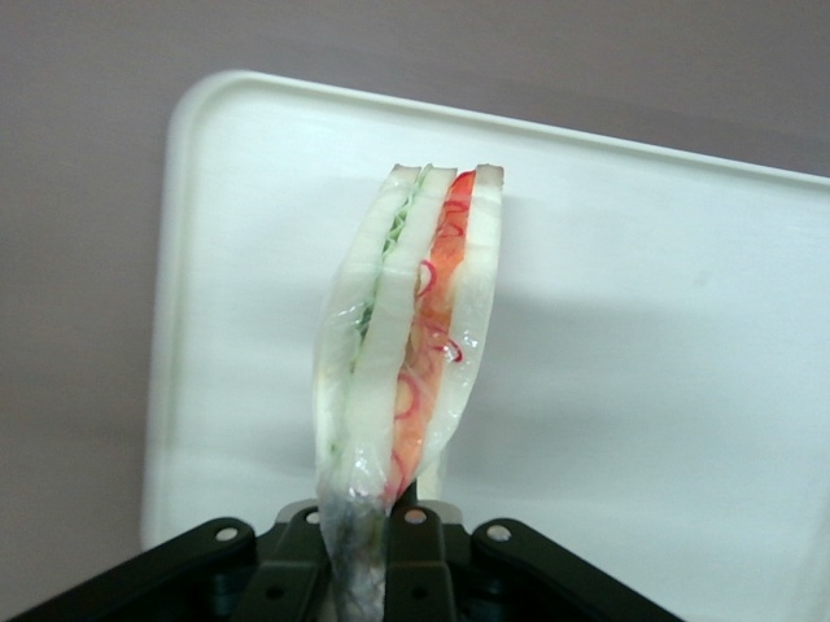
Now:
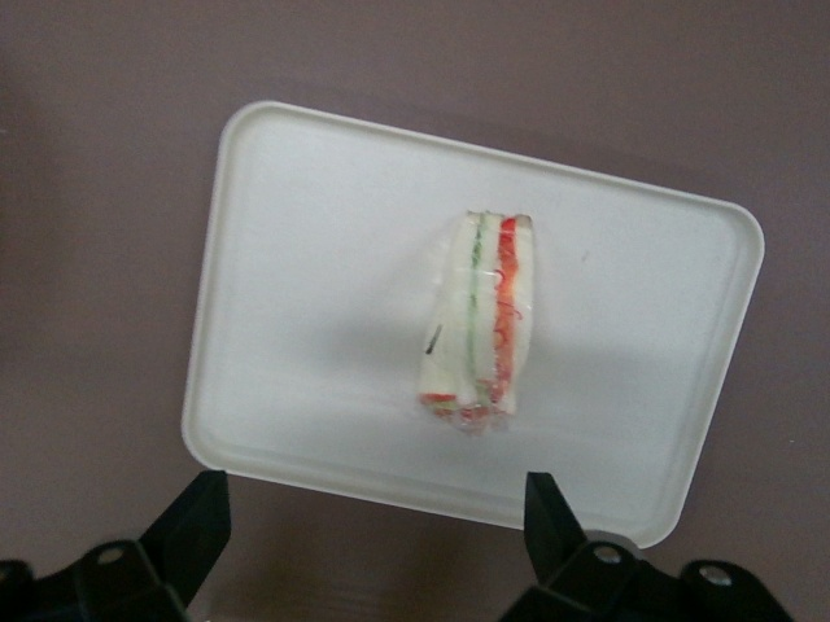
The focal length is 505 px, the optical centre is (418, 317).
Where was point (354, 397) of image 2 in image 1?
hidden
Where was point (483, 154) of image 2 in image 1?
[563, 139]
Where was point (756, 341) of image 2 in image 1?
out of view
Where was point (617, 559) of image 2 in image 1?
on the gripper
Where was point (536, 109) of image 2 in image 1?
[639, 70]
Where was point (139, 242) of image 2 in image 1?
[79, 284]
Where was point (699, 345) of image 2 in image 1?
out of view
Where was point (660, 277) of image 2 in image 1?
[810, 302]
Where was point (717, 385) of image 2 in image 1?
out of view
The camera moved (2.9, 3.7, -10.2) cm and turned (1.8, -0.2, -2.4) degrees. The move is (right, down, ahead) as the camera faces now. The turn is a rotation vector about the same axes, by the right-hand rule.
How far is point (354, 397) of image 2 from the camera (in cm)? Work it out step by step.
Match in image 1: hidden, so can't triangulate
Estimated depth ≈ 36.9 cm
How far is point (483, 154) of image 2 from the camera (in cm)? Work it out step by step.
Match in image 1: (563, 139)
Lens distortion: small
With the camera's turn undone = (563, 139) rotated by (-1.8, 0.2, 2.4) degrees = (570, 163)
Disparity in x = 570 - 483 = 87 px
Pixels from centre = 570 - 418 = 152 px
Depth = (focal length · move right - pixels from centre · move ahead) / disparity = (505 · 2.9 - 152 · (-10.2)) / 87 = (1464.5 - (-1550.4)) / 87 = 3014.9 / 87 = 34.7 cm
